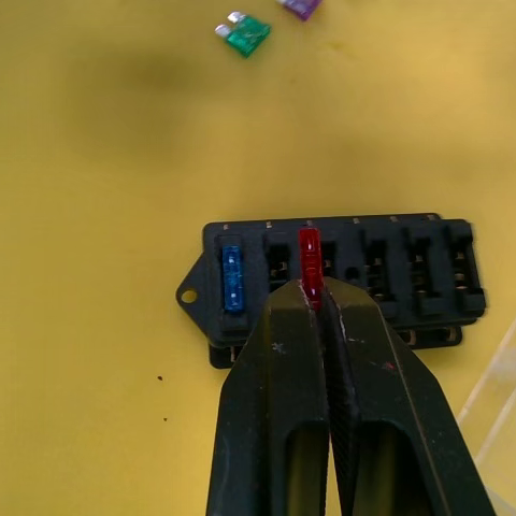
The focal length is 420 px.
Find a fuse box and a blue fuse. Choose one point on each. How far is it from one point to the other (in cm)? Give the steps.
Fuse box: at (352, 245), depth ≈ 14.7 cm
Blue fuse: at (232, 277), depth ≈ 13.7 cm
Offset across the image ≈ 4.2 cm
Depth offset = 14.7 − 13.7 = 1.0 cm
Distance = √(offset across the image² + depth offset²) = √(4.2² + 1.0²) = 4.3 cm
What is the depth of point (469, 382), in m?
0.157
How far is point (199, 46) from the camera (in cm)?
17.7
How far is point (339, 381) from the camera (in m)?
0.066
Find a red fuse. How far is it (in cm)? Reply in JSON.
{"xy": [309, 248], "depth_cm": 9.8}
